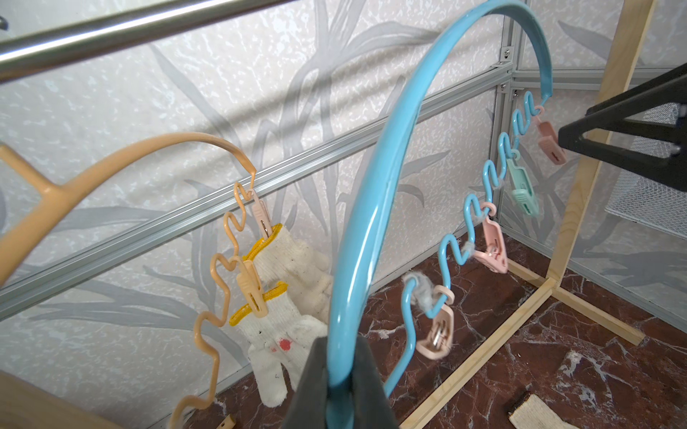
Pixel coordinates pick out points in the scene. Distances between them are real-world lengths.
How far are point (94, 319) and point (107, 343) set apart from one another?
5.6cm

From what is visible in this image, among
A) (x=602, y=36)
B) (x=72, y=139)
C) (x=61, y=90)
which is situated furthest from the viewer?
(x=602, y=36)

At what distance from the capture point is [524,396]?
402 millimetres

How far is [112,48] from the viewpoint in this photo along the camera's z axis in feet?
0.30

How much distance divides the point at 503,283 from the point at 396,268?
0.850 ft

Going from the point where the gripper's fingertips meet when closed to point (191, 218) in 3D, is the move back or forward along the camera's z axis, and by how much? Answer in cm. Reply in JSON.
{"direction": "forward", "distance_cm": 28.4}

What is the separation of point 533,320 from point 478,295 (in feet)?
0.35

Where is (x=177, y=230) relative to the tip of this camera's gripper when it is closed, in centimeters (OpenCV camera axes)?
(-25.4, -2.5, 27.5)

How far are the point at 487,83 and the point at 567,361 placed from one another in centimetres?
53.4

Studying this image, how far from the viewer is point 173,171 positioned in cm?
36.8

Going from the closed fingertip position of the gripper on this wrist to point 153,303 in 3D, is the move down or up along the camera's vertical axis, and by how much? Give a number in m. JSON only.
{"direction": "down", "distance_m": 0.103}

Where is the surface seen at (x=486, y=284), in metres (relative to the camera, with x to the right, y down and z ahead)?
(0.347, 0.161, 0.580)

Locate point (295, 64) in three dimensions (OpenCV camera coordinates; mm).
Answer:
(-74, -221, 382)

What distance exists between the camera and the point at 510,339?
1.572 ft

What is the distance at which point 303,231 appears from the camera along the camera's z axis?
1.695ft

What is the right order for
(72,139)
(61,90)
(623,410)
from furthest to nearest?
(623,410)
(72,139)
(61,90)

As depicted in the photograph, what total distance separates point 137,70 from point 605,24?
2.401 ft

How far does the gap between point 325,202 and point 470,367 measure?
38.9 centimetres

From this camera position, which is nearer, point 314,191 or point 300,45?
point 300,45

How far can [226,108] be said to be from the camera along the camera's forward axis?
366 mm

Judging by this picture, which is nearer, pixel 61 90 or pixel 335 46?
pixel 61 90

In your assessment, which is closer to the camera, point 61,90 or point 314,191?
point 61,90

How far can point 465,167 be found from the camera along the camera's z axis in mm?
661

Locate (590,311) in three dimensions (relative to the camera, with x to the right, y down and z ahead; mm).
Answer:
(480, 178, 463)

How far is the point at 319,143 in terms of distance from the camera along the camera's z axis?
0.45 meters

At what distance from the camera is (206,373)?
0.55m

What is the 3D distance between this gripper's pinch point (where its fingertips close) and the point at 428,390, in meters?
0.47
